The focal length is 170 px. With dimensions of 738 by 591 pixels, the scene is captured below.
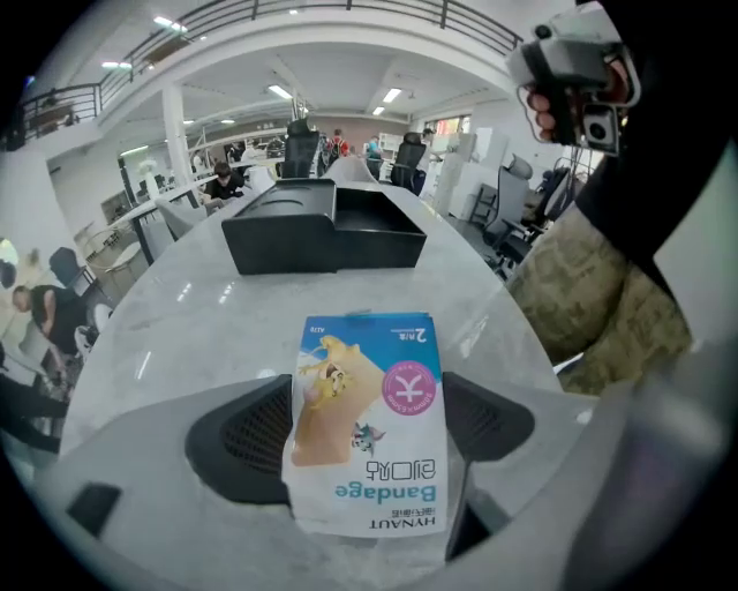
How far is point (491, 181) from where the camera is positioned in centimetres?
233.6

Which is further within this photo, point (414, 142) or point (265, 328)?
point (414, 142)

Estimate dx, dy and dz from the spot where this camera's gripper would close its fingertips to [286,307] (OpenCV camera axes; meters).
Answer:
(-0.104, -0.033, 0.081)

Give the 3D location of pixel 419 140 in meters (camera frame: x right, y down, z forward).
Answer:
(0.614, -1.856, 1.714)

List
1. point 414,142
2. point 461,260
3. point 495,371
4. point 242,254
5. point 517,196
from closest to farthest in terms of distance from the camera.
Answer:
1. point 495,371
2. point 242,254
3. point 461,260
4. point 517,196
5. point 414,142

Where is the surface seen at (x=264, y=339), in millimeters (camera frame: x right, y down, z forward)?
(-107, 51, 159)

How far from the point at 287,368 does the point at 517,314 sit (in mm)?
321

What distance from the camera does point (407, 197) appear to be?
24.20 inches

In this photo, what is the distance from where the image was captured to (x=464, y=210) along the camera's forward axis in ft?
9.247

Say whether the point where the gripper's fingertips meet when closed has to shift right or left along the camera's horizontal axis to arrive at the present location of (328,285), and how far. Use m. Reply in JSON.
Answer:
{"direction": "left", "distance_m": 0.062}

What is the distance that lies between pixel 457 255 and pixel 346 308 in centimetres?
25.9

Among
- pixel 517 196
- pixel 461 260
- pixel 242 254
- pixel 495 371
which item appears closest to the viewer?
pixel 495 371

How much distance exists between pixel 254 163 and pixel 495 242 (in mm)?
3493

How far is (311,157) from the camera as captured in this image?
1304 mm

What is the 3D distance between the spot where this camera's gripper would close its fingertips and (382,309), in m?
0.101

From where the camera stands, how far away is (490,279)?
0.282 metres

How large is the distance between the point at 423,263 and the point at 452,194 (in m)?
3.764

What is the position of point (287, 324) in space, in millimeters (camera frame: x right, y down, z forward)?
(-88, 37, 175)

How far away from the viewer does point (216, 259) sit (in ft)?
0.787

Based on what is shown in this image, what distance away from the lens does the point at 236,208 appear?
16.41 inches

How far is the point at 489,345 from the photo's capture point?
182 mm

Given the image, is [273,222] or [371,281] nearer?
[273,222]

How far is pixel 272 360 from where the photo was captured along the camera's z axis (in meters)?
0.145

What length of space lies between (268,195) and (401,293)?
296 mm

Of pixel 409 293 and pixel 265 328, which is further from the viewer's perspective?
pixel 409 293

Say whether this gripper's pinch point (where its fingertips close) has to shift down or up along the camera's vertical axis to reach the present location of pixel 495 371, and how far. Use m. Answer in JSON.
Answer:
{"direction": "down", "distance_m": 0.037}

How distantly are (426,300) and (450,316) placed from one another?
38mm
